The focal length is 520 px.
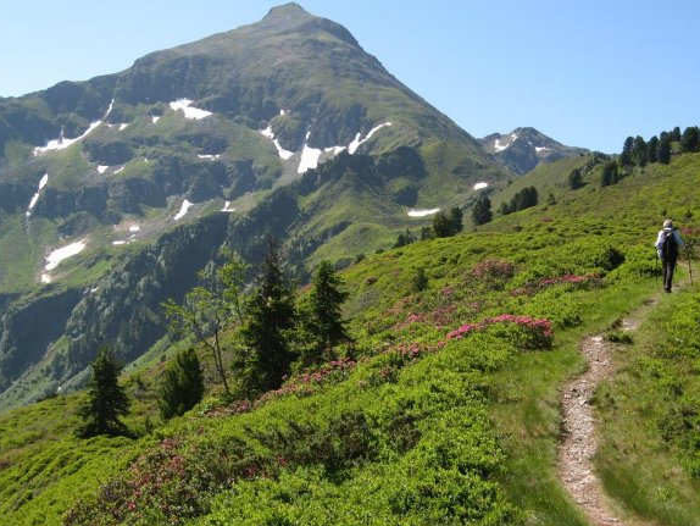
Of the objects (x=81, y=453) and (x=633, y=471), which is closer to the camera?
(x=633, y=471)

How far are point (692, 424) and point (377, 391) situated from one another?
435 inches

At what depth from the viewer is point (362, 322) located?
5059 centimetres

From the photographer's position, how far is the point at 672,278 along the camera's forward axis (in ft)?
94.3

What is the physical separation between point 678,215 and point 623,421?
73.9 meters

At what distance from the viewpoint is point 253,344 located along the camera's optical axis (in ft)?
124

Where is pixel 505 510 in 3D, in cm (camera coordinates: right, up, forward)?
(348, -551, 1154)

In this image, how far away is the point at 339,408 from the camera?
2019cm

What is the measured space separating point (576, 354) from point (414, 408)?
25.1 ft

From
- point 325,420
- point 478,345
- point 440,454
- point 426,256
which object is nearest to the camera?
point 440,454

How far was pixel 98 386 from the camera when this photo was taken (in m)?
48.7

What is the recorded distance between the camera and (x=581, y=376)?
62.3 feet

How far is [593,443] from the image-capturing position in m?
14.6

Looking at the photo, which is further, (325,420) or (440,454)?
(325,420)

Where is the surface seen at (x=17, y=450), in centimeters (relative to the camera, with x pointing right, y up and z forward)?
(-3563, -2015, 5727)

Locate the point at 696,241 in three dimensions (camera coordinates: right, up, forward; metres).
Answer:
(28.29, 1.78, 41.06)

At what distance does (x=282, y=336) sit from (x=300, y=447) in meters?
20.6

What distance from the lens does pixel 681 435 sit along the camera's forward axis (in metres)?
13.7

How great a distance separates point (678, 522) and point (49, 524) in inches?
808

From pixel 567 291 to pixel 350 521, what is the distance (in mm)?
24798

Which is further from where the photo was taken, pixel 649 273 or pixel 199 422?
pixel 649 273

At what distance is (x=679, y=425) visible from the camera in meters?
14.0

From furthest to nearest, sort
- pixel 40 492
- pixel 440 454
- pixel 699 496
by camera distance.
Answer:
pixel 40 492
pixel 440 454
pixel 699 496
